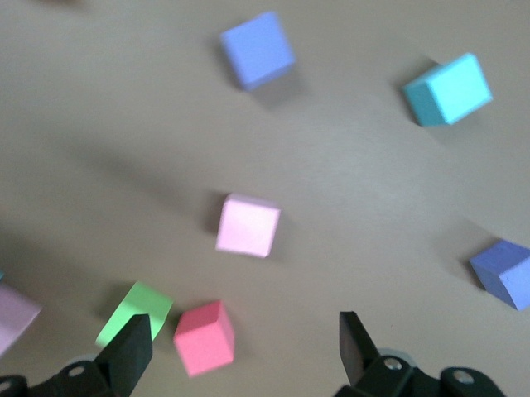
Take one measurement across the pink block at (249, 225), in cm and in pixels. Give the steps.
Physical size ≈ 6.8 cm
Edge pixels: (219, 220), (275, 231)
Size in pixels = √((275 − 219)² + (231 − 220)²) = 57 px
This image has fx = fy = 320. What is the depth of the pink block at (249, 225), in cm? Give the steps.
Depth = focal length × physical size ÷ size in pixels = 320 × 6.8 ÷ 57 = 38.2 cm
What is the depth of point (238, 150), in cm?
42.9
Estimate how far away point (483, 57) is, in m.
0.435
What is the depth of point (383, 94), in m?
0.432
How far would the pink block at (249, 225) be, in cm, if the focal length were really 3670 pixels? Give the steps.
Depth = focal length × physical size ÷ size in pixels = 3670 × 6.8 ÷ 57 = 437.8 cm
